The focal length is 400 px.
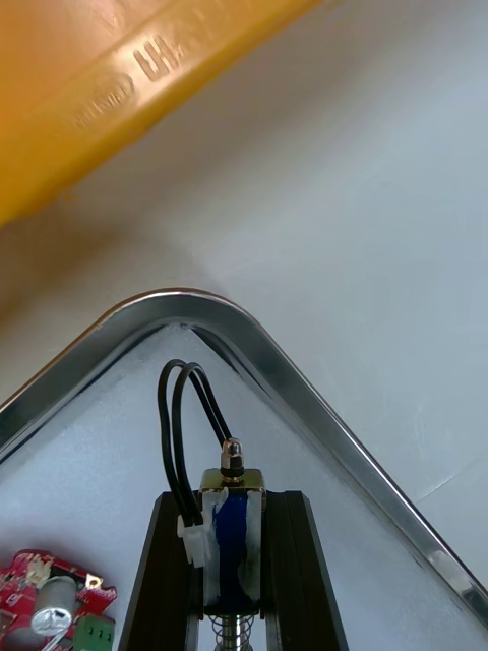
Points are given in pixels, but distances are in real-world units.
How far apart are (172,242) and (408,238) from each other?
0.344 feet

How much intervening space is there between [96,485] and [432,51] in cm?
23.6

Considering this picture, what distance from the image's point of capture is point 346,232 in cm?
17.5

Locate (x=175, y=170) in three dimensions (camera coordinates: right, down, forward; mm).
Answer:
(-24, -59, 161)

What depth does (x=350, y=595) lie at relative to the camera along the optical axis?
0.21 m

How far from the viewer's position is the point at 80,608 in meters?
0.18

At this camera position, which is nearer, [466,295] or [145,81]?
[145,81]

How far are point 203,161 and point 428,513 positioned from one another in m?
0.21

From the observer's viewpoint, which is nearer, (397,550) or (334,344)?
(334,344)

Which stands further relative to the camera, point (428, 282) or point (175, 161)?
point (428, 282)

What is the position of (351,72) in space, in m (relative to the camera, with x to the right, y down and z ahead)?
(0.048, -0.100, 0.163)

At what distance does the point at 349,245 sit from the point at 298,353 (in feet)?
0.17

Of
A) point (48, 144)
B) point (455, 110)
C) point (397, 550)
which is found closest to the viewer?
point (48, 144)

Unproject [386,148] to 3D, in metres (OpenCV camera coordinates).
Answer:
(0.065, -0.072, 0.170)

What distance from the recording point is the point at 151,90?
92 mm

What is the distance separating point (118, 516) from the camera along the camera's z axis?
0.18m

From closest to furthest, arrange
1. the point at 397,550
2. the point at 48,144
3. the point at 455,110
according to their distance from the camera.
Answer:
the point at 48,144 < the point at 455,110 < the point at 397,550

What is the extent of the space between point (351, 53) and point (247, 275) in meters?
0.10

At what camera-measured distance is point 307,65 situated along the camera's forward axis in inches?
6.31

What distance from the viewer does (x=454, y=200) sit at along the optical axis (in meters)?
0.18

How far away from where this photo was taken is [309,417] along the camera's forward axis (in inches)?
6.06

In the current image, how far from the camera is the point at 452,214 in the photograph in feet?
0.59

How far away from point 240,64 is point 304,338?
0.381ft
